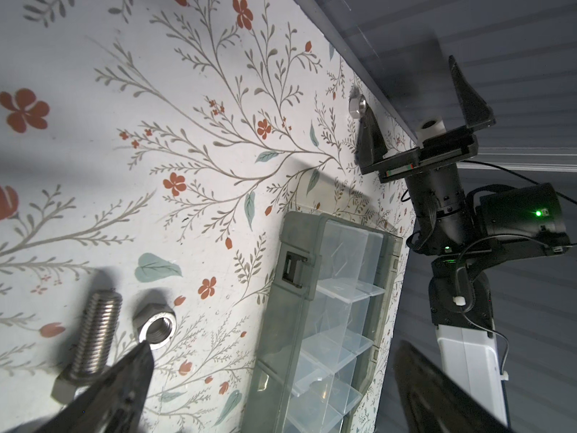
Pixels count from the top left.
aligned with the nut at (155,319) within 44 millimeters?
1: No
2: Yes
1
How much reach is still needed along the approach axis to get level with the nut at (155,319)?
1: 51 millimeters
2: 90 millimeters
1
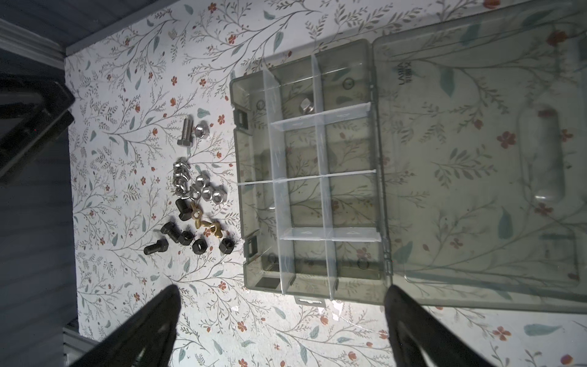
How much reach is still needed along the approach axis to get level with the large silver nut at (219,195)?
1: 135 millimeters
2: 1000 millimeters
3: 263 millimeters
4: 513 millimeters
3
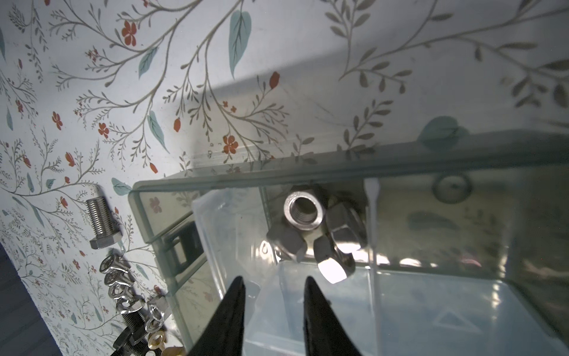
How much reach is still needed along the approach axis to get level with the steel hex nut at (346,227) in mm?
15 millimeters
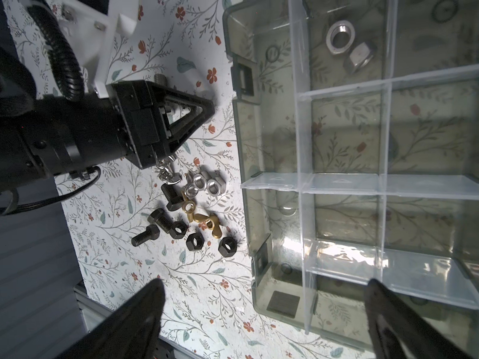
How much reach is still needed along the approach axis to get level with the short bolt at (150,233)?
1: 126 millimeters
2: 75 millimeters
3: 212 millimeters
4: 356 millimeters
3
